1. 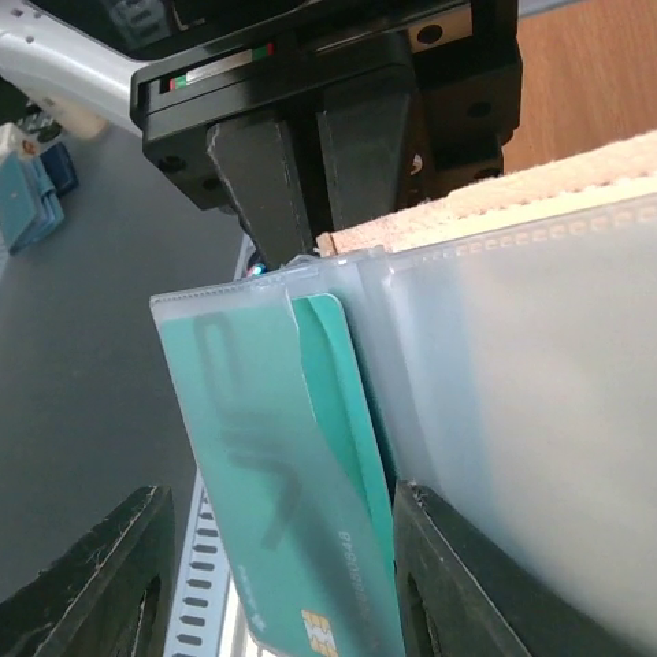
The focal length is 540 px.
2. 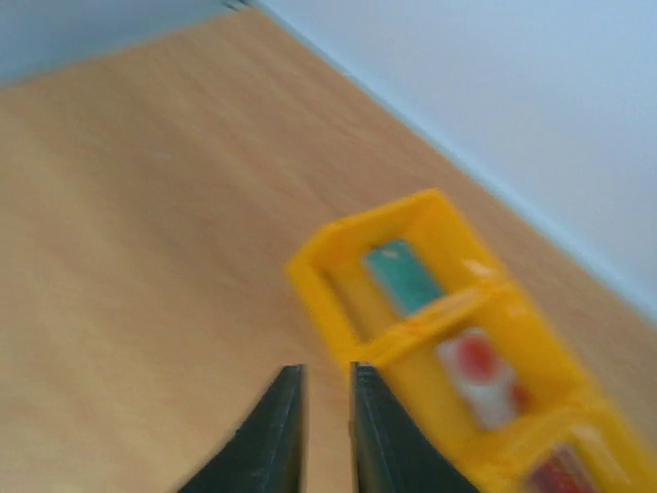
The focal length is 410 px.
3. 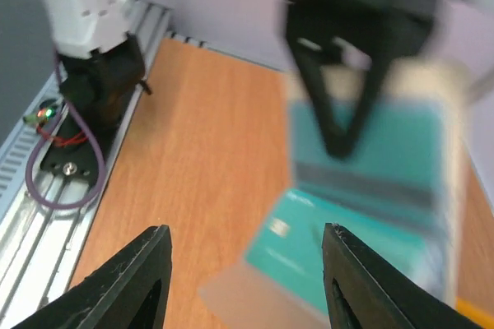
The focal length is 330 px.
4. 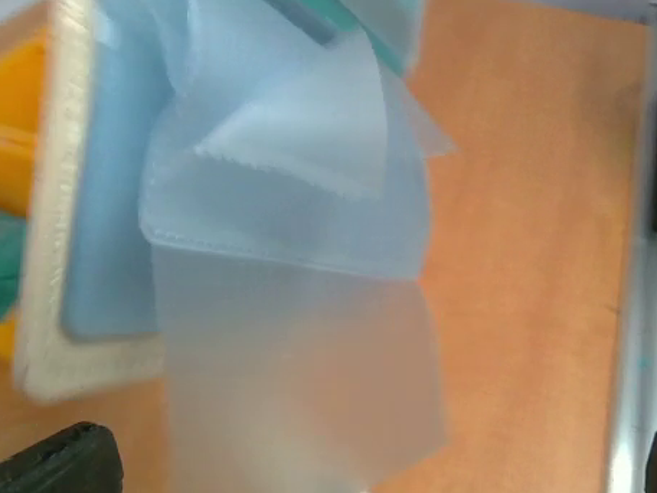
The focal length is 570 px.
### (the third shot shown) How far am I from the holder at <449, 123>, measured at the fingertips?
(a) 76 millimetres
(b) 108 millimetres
b

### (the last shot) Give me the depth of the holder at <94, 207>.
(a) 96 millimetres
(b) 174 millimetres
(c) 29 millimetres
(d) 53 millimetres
a

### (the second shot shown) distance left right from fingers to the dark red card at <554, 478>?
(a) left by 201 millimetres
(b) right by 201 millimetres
b

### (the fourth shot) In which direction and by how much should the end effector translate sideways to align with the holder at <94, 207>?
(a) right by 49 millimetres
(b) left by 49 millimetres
b

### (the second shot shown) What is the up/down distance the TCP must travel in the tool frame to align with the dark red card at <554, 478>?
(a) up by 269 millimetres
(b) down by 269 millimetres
b

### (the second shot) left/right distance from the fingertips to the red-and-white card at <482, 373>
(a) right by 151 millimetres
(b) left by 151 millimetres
a

